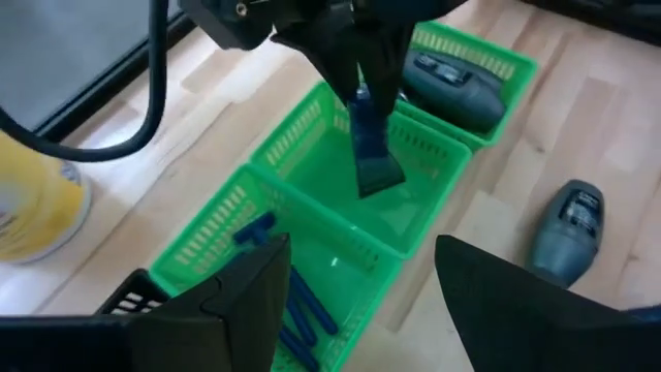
What's the distance from my viewpoint to the spot at pixel [62, 185]? Roughly is fine. Tell me briefly.
Answer:
Approximately 30 centimetres.
how far apart the spot at pixel [62, 185] and the spot at pixel [169, 90]
Roughly is fine. Tell me briefly.
Answer:
Looks like 15 centimetres.
Estimate the distance from the camera to the spot at pixel [386, 338]. Roughly is fine. Answer in a sentence.
Answer:
The depth is 26 centimetres.
